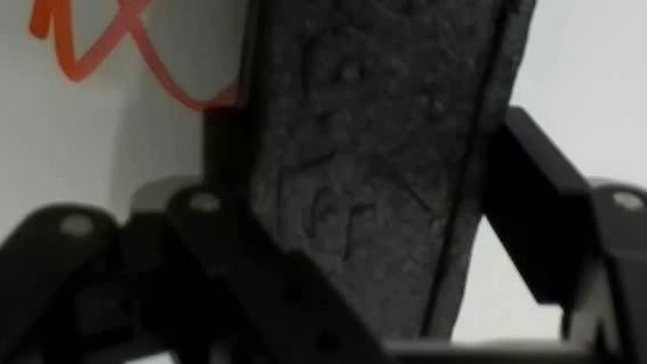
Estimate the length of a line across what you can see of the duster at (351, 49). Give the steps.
Physical span ≈ 5.2 cm
Edges: (245, 32), (515, 76)
Span in pixels = √((515 - 245)² + (76 - 32)²) = 274 px
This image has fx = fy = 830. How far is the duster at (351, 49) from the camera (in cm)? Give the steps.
Depth = focal length × physical span / span in pixels = 830 × 5.2 / 274 = 15.8 cm
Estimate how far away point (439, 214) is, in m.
0.17
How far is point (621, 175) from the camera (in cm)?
22.2
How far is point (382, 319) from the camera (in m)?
0.18
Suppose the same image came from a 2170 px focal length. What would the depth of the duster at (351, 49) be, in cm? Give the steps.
Depth = focal length × physical span / span in pixels = 2170 × 5.2 / 274 = 41.2 cm
